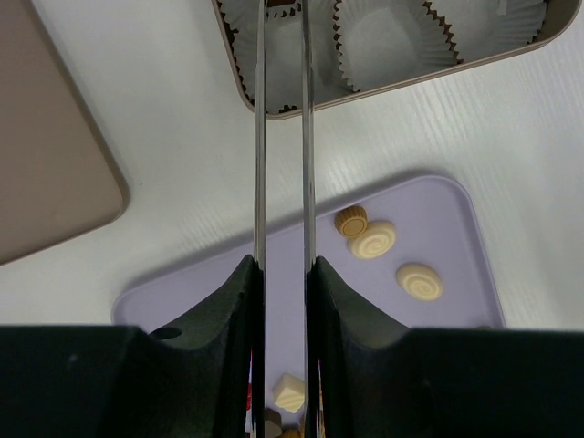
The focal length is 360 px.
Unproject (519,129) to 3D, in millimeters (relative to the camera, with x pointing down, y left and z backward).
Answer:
(-66, -163, -254)

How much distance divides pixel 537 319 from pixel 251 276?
11.72 inches

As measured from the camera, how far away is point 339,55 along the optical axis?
0.21m

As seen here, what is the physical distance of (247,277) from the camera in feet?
0.38

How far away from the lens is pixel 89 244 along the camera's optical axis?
29.3 centimetres

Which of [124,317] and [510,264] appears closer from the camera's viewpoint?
[510,264]

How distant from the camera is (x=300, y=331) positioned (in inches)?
12.26

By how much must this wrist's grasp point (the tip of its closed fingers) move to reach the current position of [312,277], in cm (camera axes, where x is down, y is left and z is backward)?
(0.2, -1.0, 2.2)

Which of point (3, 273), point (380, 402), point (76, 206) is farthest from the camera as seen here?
point (3, 273)

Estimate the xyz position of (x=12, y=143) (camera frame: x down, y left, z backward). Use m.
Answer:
(-0.058, 0.210, -0.265)

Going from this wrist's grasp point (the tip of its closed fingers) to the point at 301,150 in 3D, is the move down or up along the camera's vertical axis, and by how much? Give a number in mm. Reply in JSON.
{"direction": "up", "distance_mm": 70}

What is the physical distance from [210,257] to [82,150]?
0.409ft

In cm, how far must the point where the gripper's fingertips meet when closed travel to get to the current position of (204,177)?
14.8

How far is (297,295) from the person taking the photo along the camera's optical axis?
300mm

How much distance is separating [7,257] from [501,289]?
1.351 feet

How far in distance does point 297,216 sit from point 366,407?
8.88 inches

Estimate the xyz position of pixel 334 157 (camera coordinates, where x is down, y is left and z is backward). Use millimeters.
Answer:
(-47, -31, -265)

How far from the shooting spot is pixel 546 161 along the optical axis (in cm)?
26.0

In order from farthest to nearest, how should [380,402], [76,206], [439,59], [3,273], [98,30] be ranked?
[3,273], [76,206], [98,30], [439,59], [380,402]

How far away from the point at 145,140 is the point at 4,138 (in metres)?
0.11

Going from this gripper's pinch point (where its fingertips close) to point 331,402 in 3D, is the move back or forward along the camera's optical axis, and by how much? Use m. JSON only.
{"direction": "back", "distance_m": 0.072}

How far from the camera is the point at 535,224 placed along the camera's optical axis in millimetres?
276

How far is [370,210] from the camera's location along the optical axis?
0.28 metres

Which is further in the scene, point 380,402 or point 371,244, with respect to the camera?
point 371,244

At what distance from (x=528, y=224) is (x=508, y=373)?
29.5 cm

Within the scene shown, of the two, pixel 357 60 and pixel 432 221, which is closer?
pixel 357 60

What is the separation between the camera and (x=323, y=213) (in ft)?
0.90
